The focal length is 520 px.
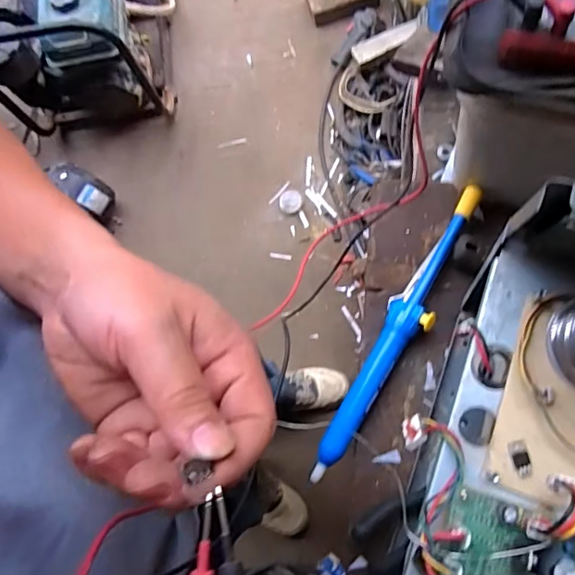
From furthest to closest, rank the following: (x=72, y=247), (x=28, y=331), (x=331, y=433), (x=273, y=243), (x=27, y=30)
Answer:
(x=273, y=243)
(x=27, y=30)
(x=331, y=433)
(x=28, y=331)
(x=72, y=247)

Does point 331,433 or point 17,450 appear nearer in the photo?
point 17,450

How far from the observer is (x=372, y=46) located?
1329 mm

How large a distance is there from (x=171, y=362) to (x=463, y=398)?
0.192 m

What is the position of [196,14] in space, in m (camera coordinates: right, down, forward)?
(-0.240, -0.763, 1.526)

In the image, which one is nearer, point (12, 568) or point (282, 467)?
point (12, 568)

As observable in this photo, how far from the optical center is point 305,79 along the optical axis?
1.477 meters

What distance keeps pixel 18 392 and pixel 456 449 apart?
24.2 cm

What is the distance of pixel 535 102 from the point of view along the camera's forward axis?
1.096 feet

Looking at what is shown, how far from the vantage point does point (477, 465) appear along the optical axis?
0.986 feet

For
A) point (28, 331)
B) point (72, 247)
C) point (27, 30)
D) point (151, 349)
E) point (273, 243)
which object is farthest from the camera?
point (273, 243)

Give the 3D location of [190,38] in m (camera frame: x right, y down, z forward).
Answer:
(-0.257, -0.693, 1.522)

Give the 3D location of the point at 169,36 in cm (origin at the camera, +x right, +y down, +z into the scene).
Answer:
(-31.2, -69.7, 152.8)

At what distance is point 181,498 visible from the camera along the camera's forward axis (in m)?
0.197

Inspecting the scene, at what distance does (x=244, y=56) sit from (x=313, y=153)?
1.179ft

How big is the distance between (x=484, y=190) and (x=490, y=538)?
337mm

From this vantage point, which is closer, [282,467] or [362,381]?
[362,381]

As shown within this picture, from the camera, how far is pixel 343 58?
4.683 feet

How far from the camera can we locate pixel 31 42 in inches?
46.65

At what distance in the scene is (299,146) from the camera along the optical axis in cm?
142.0

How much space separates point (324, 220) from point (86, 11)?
2.251 feet

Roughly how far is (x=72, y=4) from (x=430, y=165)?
100.9 cm

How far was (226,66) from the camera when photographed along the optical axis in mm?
1514
